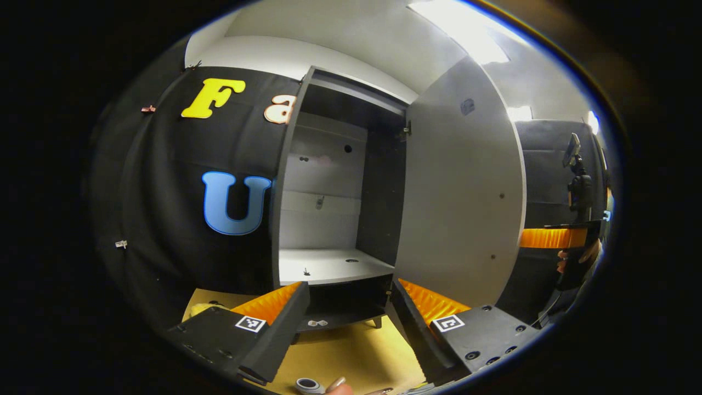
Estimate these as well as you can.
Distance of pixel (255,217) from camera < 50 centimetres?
no
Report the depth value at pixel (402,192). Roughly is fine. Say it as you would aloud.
fifty-three centimetres
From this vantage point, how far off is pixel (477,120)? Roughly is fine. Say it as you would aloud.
twenty-eight centimetres
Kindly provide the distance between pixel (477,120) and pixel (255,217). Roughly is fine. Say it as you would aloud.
eighty-seven centimetres
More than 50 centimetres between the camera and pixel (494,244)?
no
